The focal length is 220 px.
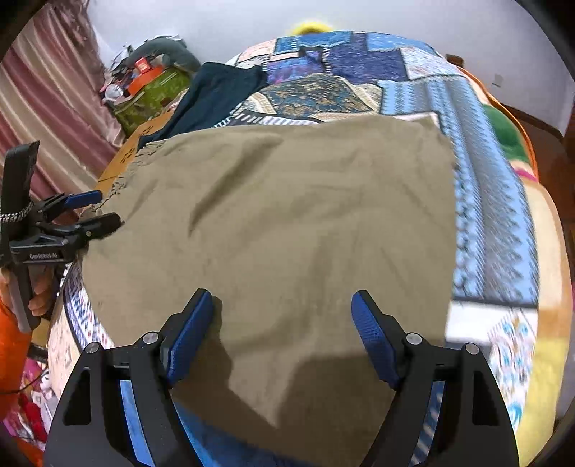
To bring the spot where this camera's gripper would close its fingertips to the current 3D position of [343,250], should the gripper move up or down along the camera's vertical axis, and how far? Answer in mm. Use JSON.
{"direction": "up", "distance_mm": 29}

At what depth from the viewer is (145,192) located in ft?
0.616

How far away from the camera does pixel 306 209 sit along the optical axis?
0.514 feet

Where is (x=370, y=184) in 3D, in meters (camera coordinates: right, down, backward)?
(0.073, -0.044, -0.165)

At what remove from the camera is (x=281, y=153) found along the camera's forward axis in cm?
19.6

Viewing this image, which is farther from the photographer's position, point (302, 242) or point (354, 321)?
point (302, 242)

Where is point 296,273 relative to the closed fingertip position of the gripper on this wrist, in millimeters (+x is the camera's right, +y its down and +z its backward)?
(9, -16, 0)

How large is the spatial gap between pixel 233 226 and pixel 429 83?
418 mm

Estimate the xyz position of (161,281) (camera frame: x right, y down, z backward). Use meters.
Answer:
(-0.079, 0.029, -0.130)

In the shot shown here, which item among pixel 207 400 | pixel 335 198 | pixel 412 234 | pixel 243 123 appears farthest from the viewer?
pixel 243 123

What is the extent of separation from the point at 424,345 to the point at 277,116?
312 mm

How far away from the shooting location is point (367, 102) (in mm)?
301

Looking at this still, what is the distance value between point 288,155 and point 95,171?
1736 mm

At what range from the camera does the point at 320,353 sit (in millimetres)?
103

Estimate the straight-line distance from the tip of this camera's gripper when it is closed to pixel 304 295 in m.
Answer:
0.015

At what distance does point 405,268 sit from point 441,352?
72mm

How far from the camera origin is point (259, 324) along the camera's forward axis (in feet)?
0.368

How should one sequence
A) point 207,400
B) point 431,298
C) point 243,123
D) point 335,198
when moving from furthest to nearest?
point 243,123 → point 335,198 → point 431,298 → point 207,400

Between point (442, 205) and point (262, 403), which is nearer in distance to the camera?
point (262, 403)

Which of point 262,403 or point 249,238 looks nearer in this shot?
point 262,403

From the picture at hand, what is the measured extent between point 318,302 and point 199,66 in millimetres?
1823

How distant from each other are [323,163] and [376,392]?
17.5 centimetres

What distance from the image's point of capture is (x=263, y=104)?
296 millimetres

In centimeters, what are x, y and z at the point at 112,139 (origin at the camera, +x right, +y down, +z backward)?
(-134.1, -79.1, -126.5)

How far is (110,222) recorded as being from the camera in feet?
0.533

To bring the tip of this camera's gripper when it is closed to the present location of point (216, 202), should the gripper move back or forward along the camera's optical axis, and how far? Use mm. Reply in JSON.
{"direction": "forward", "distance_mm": 37}

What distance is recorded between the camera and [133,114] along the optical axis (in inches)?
47.49
